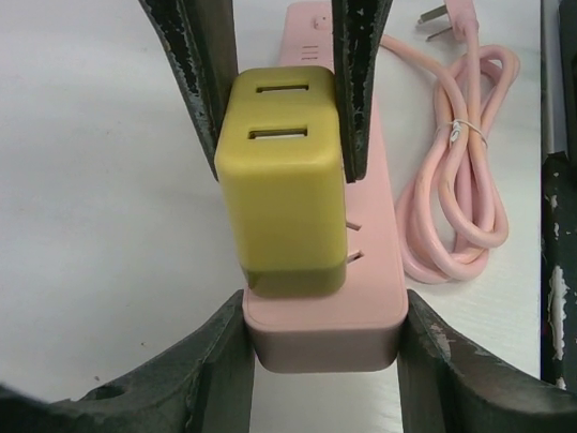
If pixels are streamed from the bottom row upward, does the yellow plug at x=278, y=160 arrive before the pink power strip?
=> no
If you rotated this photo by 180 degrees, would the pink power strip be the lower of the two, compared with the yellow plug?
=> no
